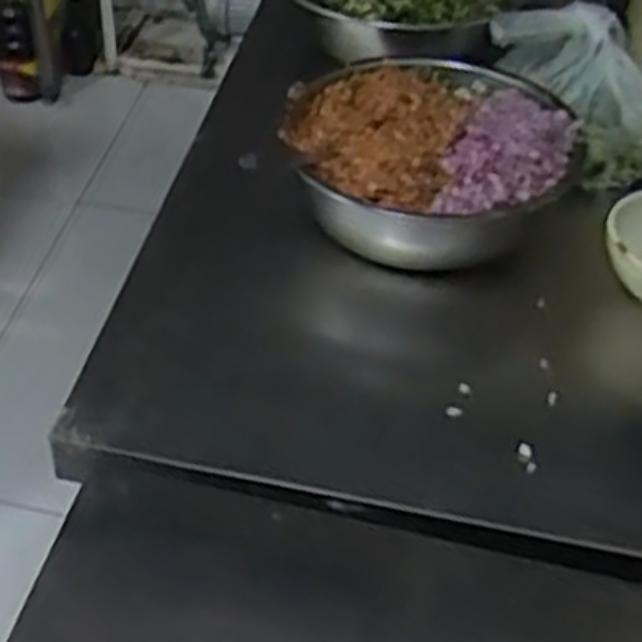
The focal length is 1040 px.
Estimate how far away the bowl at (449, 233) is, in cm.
87.6
